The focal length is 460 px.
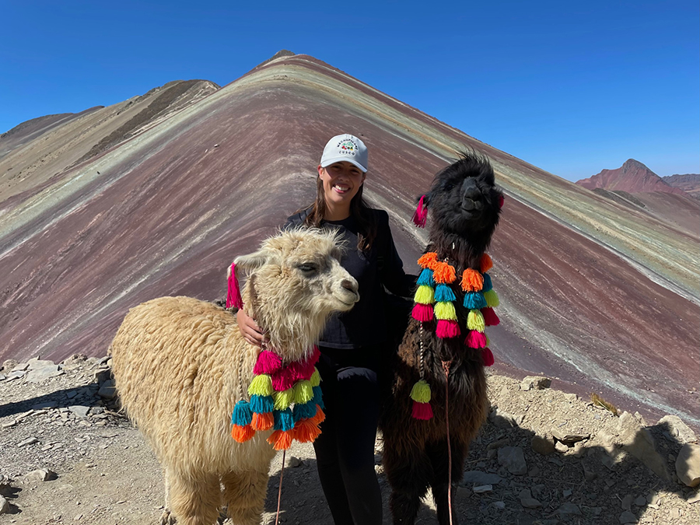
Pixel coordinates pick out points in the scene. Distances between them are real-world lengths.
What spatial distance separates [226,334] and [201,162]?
36.2 ft

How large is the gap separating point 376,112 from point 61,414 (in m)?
18.5

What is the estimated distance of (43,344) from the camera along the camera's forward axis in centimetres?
793

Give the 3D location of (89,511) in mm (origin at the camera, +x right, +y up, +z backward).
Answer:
(-1780, -1703, -3135)

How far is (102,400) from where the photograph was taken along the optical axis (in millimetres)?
4883

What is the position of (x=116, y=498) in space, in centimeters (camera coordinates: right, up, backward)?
(-169, -171, -332)

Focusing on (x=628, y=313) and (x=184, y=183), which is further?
(x=184, y=183)

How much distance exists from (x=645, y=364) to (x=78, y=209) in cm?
1573

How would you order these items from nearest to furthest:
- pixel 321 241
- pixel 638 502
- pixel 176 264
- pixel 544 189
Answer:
pixel 321 241
pixel 638 502
pixel 176 264
pixel 544 189

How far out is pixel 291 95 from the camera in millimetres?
16172

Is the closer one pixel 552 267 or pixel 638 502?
pixel 638 502

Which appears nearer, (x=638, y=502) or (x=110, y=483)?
(x=638, y=502)

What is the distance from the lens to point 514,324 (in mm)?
7449

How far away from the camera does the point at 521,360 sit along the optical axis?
21.5 feet

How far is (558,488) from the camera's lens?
3191 mm

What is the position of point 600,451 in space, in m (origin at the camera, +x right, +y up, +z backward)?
(1.79, -1.35, -3.28)

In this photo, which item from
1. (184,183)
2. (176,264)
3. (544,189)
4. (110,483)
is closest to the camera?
(110,483)

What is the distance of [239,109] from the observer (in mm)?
15102

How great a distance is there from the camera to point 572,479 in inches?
127

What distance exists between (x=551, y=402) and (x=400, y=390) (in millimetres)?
1936

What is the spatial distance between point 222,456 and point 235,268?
3.01ft

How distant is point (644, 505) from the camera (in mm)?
2932

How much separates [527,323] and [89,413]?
6.35 m
